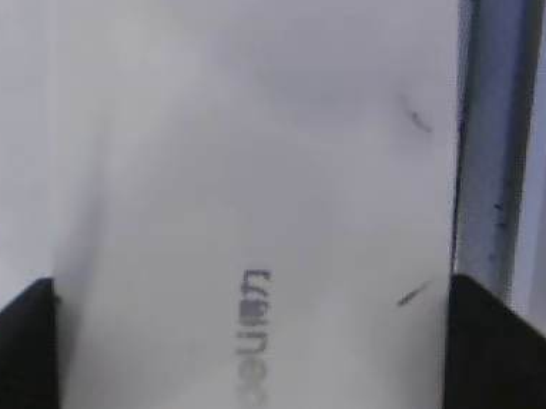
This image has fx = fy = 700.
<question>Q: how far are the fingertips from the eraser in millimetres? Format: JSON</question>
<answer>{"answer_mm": 32}</answer>
